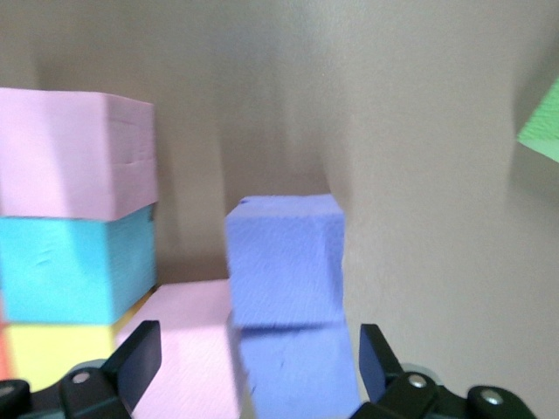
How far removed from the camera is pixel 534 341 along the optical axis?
0.789ft

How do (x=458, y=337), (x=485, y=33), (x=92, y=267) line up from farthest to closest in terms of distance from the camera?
(x=458, y=337), (x=485, y=33), (x=92, y=267)

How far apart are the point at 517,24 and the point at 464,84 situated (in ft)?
0.142

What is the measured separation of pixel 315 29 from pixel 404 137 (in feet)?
0.284

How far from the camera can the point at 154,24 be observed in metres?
0.205

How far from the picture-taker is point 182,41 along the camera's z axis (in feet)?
0.679

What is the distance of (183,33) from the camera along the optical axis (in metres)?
0.206

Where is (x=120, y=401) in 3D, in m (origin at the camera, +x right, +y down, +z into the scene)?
(-0.042, 0.049, 0.087)

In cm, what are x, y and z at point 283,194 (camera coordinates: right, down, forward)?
(0.1, -1.3, 22.4)

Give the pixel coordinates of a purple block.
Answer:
(297,367)

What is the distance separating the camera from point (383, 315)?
0.240 m

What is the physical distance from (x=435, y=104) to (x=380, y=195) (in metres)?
0.066

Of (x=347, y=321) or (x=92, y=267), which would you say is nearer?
(x=92, y=267)

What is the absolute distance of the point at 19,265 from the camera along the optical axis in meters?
0.175

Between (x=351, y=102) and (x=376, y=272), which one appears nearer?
(x=351, y=102)

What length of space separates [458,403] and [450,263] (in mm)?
146

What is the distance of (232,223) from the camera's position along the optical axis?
0.162 m

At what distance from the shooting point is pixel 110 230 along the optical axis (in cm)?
17.7
